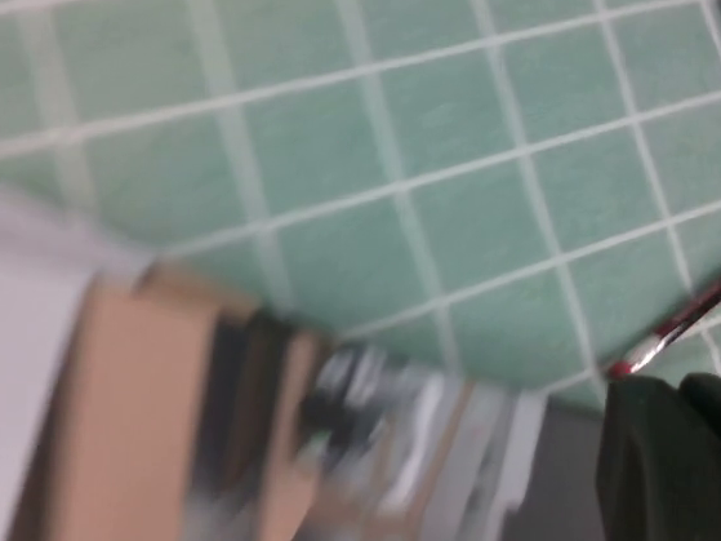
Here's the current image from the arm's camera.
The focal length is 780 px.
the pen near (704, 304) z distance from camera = 281 mm
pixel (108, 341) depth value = 205 mm
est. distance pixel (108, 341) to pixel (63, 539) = 50 mm
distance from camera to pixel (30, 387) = 201 mm
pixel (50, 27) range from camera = 235 mm
